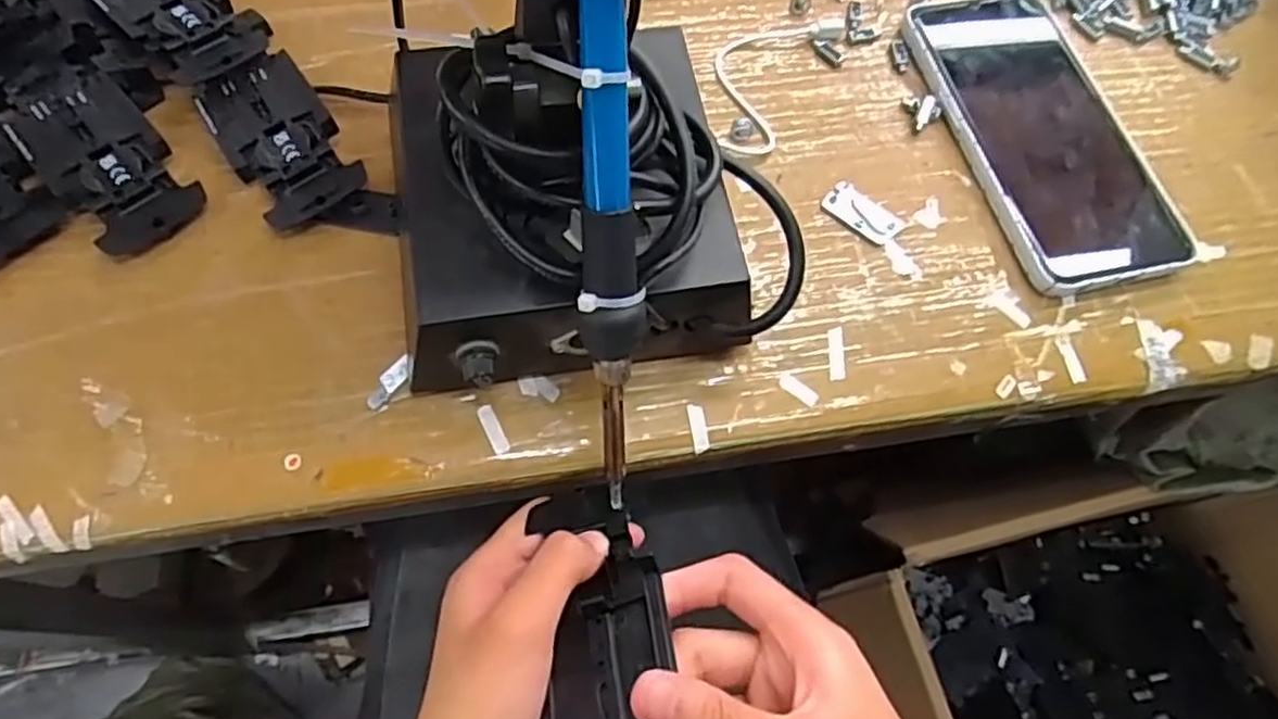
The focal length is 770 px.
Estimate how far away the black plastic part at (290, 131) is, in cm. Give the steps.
Edges: (235, 67), (325, 212)
Real size ≈ 7.7 cm
Size in the image = √((325 - 235)² + (212 - 67)²) = 171 px
Depth = focal length × real size / size in the image = 770 × 7.7 / 171 = 34.7 cm
